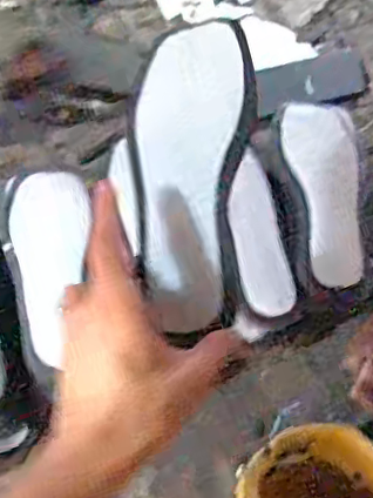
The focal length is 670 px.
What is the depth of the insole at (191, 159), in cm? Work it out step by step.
Opposite edges: (203, 22), (173, 338)
Real size ≈ 20.8 cm
Apparent size = √((203 - 173)² + (338 - 22)²) = 317 px
Depth = focal length × real size / apparent size = 670 × 20.8 / 317 = 44.0 cm
